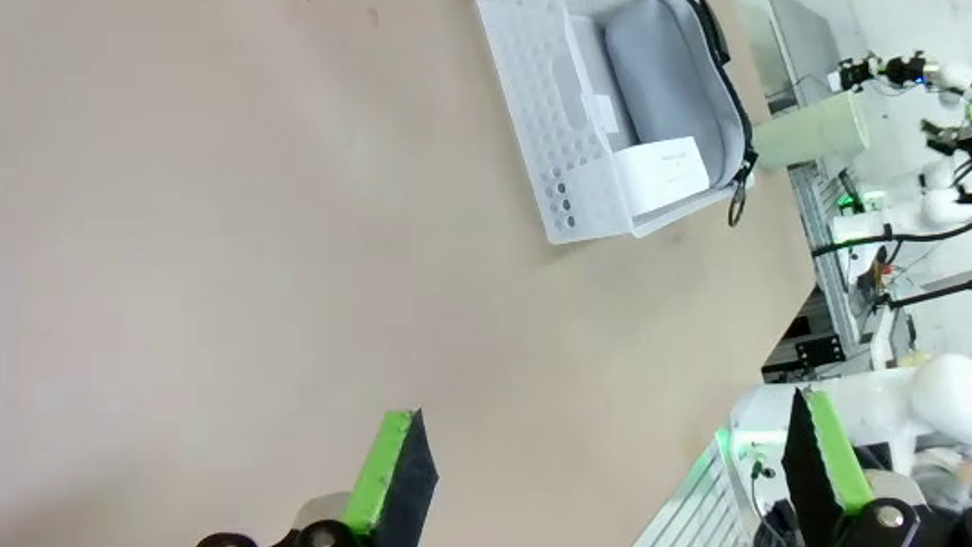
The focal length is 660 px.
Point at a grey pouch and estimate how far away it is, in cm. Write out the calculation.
Pixel: (664, 39)
Edges: (634, 129), (736, 95)
Span in pixels = √((736 - 634)² + (129 - 95)²) = 108 px
Actual span ≈ 9.8 cm
Depth = focal length × actual span / span in pixels = 660 × 9.8 / 108 = 59.9 cm
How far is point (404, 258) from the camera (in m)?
0.357
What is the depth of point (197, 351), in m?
0.247
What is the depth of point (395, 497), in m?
0.110
